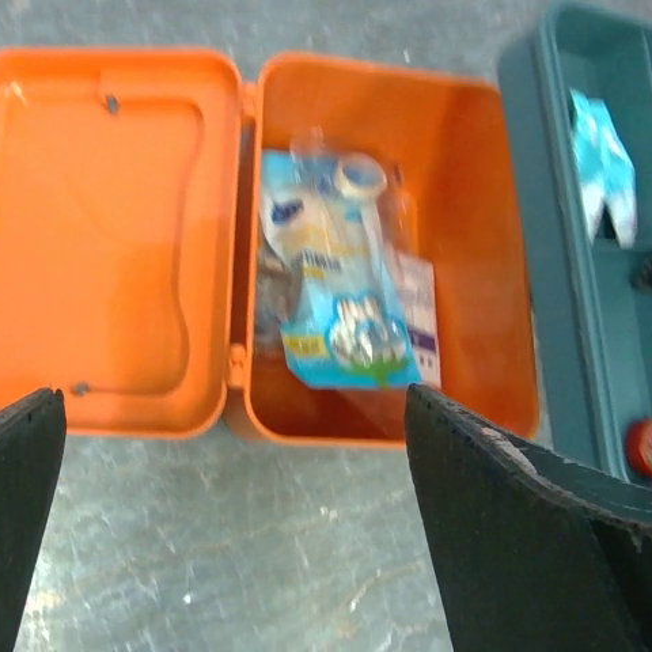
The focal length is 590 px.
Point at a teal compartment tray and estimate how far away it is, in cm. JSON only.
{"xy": [621, 349], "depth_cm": 27.4}
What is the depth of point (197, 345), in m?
0.307
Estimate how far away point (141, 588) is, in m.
0.373
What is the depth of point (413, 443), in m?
0.141
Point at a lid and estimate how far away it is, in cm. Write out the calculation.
Location: (84, 227)
Edge pixels: (68, 426), (89, 49)
Size in pixels = sqrt((89 - 68)^2 + (426 - 49)^2) = 378 px
Physical size ≈ 21.3 cm
Distance = focal length * physical size / size in pixels = 590 * 21.3 / 378 = 33.2 cm
